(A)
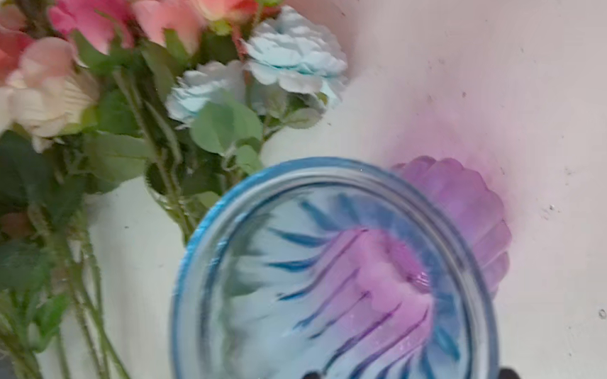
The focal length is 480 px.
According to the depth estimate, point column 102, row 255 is 0.472 meters from the camera.
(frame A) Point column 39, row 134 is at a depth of 0.392 meters.
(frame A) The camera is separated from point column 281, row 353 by 0.184 meters.
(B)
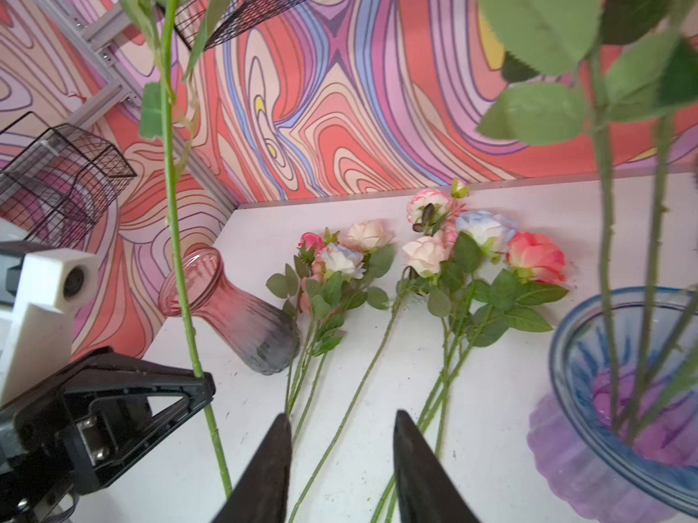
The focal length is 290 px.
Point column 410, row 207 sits 0.519 meters from the camera.
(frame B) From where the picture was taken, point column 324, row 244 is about 0.602 meters away.
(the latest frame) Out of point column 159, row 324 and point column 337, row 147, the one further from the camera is point column 159, row 324.
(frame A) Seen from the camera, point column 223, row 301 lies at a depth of 0.178 meters.
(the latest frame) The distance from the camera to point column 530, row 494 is 0.302 meters.
